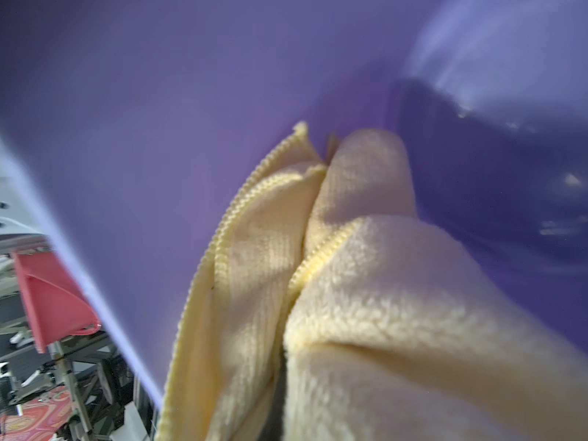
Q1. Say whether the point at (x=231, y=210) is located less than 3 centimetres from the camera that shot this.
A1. no

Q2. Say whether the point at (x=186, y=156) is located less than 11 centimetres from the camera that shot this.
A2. yes

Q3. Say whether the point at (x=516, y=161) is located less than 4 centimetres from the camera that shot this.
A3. no

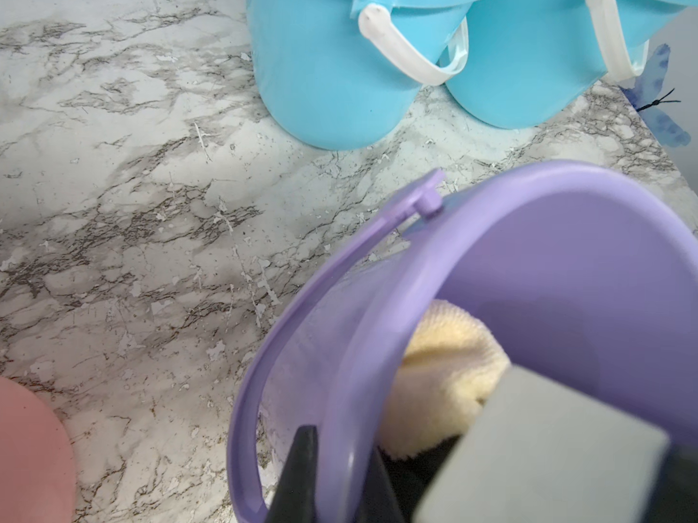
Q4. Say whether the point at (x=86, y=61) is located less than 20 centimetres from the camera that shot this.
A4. no

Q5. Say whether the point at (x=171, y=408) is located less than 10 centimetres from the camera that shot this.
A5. no

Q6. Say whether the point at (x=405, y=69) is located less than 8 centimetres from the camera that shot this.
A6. no

